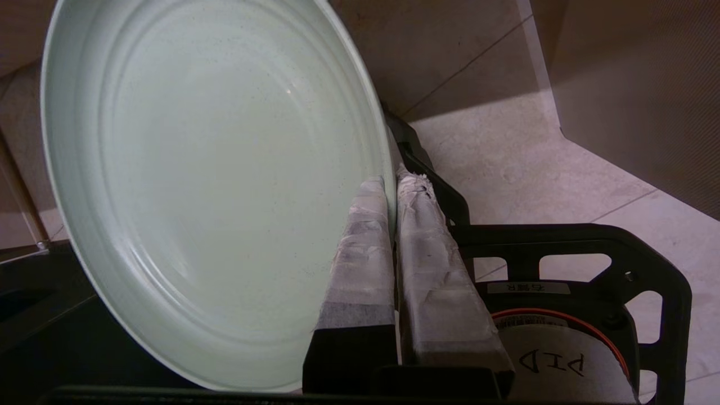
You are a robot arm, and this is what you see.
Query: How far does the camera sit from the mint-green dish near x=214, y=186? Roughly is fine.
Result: around 8 in
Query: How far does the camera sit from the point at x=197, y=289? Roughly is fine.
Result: around 8 in
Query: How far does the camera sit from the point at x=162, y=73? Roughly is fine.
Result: around 7 in
